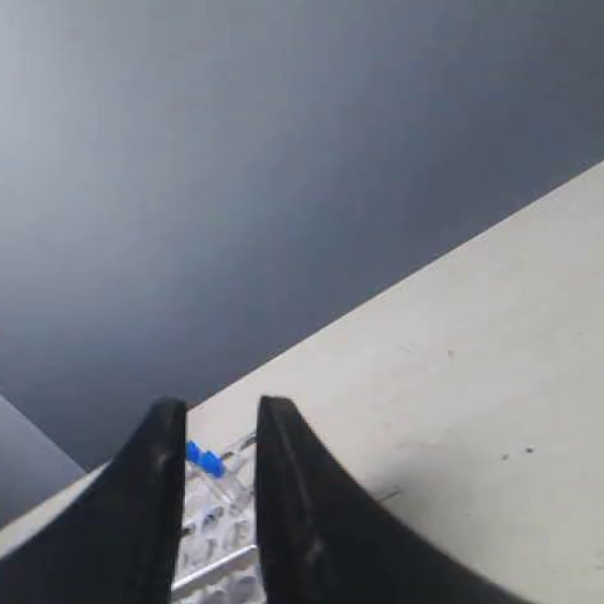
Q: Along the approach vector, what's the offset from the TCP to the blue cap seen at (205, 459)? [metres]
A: 0.257
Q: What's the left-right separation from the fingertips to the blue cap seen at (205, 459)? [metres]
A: 0.010 to the left
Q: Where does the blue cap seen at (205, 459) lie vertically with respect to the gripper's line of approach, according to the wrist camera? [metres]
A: 0.197 down
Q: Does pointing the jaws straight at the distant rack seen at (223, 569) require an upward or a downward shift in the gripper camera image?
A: down
